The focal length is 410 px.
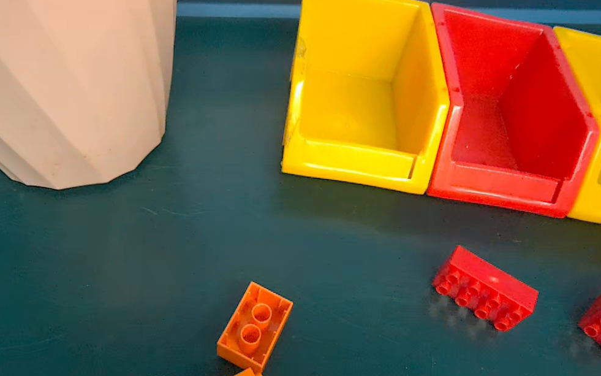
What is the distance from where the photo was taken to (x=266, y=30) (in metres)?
0.499

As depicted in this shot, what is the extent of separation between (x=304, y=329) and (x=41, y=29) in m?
0.225

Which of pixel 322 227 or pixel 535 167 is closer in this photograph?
pixel 322 227

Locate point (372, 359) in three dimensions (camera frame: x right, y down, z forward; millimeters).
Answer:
(50, 113, 278)

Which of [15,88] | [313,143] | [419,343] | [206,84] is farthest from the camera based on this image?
[206,84]

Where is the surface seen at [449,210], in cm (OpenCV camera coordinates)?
(13.2, 2.2, 38.0)

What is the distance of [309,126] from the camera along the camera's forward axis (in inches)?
15.86

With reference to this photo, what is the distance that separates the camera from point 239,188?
1.146ft

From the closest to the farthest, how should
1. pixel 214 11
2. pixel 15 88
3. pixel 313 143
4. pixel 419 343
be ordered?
pixel 15 88 → pixel 419 343 → pixel 313 143 → pixel 214 11

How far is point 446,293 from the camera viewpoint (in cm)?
31.7

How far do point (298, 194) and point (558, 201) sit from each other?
21.1 cm

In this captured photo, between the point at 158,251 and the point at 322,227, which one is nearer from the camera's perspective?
the point at 158,251

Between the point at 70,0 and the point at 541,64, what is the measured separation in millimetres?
394

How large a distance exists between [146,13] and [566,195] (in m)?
0.336

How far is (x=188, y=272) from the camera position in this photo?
0.293 m

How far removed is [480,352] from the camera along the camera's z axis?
0.977 feet

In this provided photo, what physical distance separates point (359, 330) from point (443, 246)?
111 millimetres

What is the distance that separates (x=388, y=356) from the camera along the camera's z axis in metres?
0.282

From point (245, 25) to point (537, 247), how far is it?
14.65 inches

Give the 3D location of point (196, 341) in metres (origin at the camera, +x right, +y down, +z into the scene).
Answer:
(-0.071, 0.097, 0.262)

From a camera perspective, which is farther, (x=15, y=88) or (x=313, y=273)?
(x=313, y=273)

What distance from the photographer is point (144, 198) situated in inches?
12.80

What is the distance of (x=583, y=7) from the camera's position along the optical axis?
633mm
